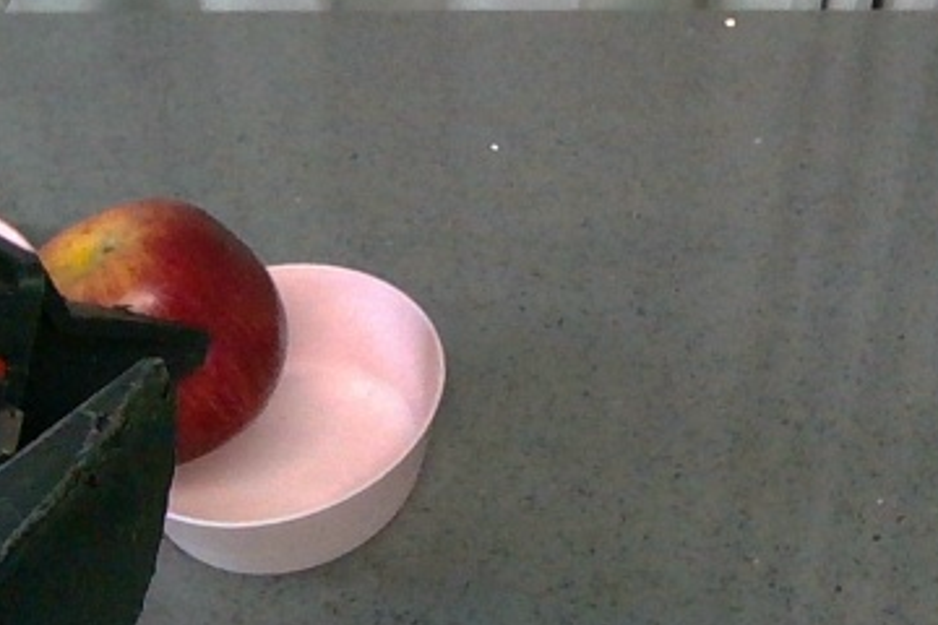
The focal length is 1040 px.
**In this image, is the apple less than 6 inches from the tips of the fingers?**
No

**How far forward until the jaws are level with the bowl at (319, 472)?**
7.6 inches

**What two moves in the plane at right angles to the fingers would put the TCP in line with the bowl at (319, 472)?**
3.2 inches left, 8.6 inches down

